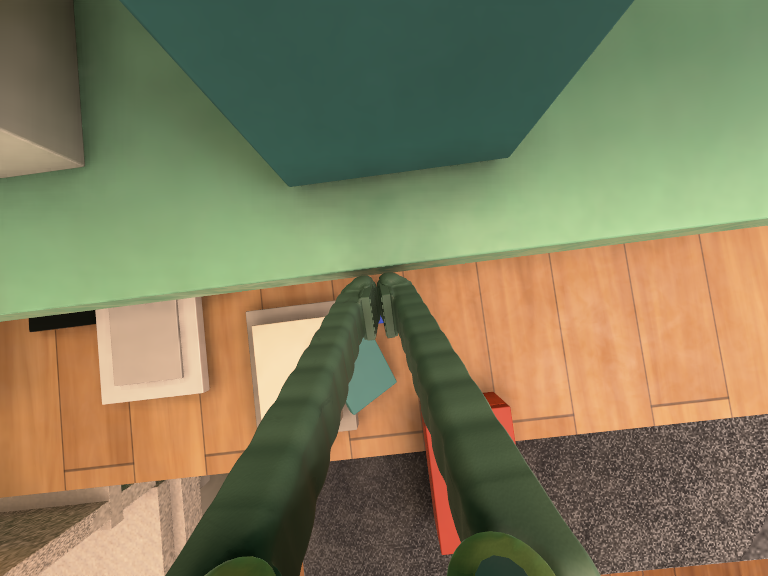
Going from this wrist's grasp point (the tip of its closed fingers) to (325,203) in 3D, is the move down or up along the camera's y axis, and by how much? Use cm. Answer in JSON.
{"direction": "up", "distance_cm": 7.0}

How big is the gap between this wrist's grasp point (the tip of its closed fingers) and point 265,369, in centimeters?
33.2

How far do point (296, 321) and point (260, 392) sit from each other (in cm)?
12.8

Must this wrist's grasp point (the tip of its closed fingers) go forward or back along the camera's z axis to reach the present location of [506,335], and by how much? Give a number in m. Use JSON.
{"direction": "forward", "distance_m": 0.280}

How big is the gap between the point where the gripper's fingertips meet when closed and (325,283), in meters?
0.312

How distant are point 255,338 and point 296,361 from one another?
7.8 centimetres

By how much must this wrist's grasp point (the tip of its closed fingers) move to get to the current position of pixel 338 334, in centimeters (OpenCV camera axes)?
(-1.9, 1.4, -8.4)

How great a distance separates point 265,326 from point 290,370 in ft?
0.272

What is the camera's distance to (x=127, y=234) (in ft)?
0.694

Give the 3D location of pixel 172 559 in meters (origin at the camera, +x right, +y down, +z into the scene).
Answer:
(-0.540, 0.694, 0.748)

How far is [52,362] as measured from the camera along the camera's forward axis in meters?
0.537

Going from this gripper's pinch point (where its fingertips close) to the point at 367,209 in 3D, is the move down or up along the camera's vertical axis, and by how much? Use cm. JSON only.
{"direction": "up", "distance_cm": 6.6}

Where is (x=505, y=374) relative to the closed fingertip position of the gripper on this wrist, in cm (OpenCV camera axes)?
(21.6, 14.1, 27.6)

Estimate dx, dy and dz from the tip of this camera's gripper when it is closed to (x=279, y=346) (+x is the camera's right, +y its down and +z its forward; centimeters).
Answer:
(-16.6, 8.5, 24.5)

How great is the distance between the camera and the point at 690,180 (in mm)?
200

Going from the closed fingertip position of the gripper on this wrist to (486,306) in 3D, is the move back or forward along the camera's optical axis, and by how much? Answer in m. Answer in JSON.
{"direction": "forward", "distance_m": 0.283}

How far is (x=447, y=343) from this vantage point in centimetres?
12.8

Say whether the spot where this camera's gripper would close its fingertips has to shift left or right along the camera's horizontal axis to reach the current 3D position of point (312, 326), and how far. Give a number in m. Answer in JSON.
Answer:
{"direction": "left", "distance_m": 0.112}

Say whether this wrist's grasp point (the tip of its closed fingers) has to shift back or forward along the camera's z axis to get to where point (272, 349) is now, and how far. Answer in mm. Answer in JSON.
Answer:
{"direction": "forward", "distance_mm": 245}

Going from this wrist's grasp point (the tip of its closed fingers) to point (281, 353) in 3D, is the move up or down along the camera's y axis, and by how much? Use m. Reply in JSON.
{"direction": "down", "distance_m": 0.097}
